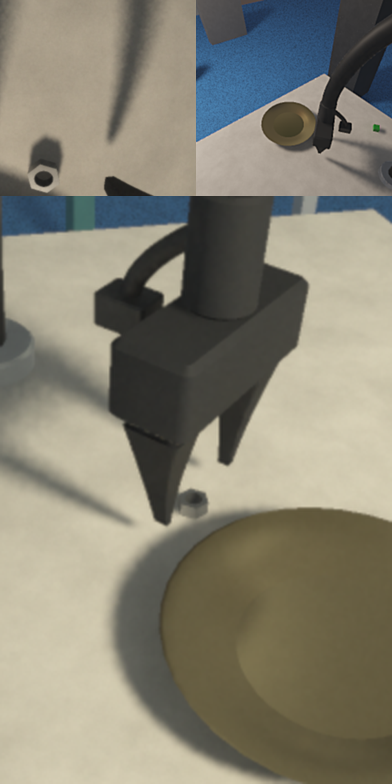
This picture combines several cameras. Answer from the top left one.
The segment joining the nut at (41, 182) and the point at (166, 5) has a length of 0.17 m.
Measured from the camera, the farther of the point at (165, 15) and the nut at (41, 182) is the point at (165, 15).
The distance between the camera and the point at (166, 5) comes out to 0.14 m.
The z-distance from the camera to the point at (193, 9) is 0.15 m.
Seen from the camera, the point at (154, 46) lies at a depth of 0.13 m.
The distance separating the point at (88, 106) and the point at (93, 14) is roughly 0.06 m.
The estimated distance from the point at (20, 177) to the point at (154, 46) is 0.14 m.
